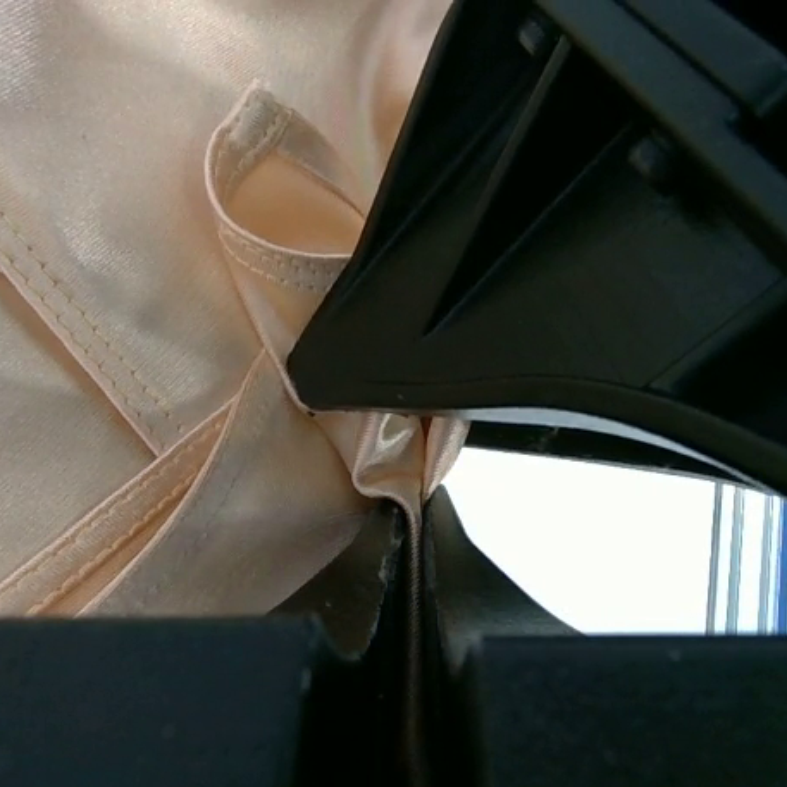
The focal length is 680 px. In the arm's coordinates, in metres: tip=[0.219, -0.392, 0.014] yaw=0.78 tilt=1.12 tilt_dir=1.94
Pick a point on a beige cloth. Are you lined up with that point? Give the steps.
Beige cloth: at (116, 193)
Spot straight below the gripper: (389, 499)
Gap right in the image ≈ -0.063 m
Gap up in the image ≈ 0.055 m
Image right, in the arm's axes = (cos(yaw), sin(yaw)) = (cos(0.78), sin(0.78)) = (0.711, 0.703)
Image up, in the arm's axes = (-sin(yaw), cos(yaw)) = (-0.703, 0.711)
Move = gap right × image right + gap up × image up = -0.063 × (0.711, 0.703) + 0.055 × (-0.703, 0.711) = (-0.083, -0.005) m
Goal = tip + move = (0.219, -0.392) + (-0.083, -0.005) = (0.136, -0.397) m
Distance to move = √((-0.083)² + (-0.005)²) = 0.083 m
Lined up (within 0.02 m)? 0.083 ≥ 0.02, so no
